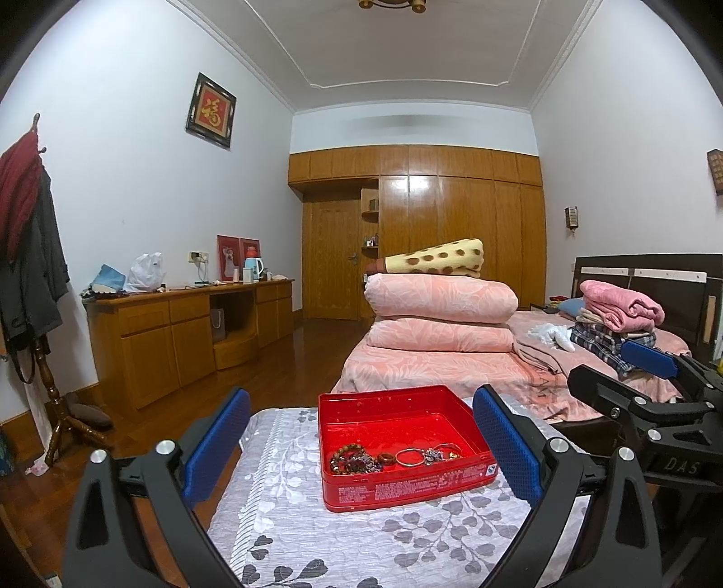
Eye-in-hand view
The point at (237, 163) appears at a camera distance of 8.0 feet.
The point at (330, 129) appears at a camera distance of 11.1 feet.
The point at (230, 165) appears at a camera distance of 7.6 feet.
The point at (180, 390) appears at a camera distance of 4.8 feet.
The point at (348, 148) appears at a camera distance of 11.1 feet.
